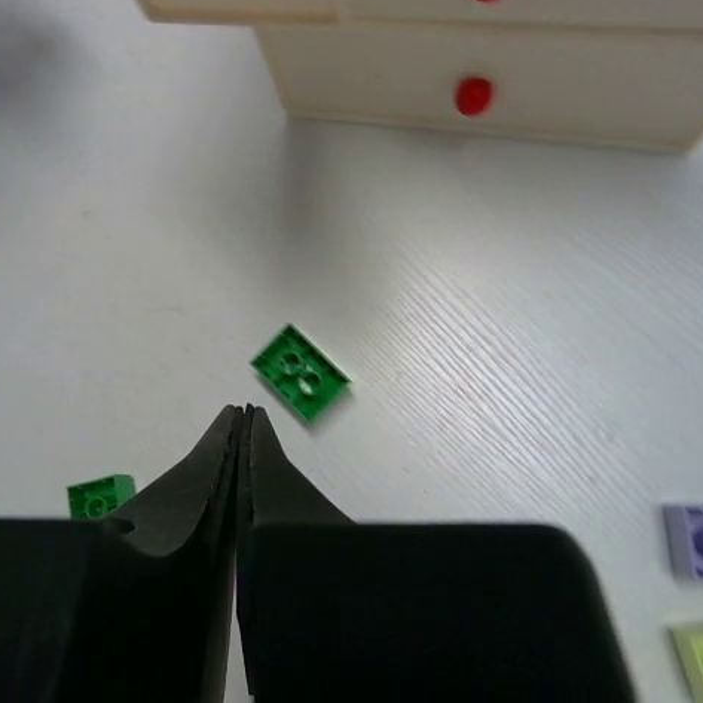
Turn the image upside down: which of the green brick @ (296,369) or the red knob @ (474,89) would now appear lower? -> the red knob
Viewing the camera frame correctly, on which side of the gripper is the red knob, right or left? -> right
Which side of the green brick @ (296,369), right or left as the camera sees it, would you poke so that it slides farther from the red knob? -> right
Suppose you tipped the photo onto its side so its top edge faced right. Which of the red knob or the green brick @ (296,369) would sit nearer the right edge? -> the red knob
